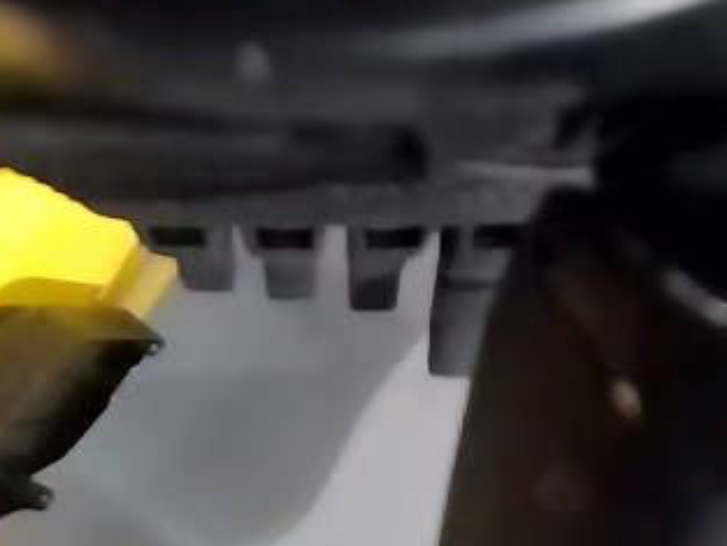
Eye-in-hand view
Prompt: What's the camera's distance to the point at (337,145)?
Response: 62 mm

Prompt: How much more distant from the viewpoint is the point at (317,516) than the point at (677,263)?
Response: 555 mm

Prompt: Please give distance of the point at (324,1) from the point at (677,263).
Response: 28 mm

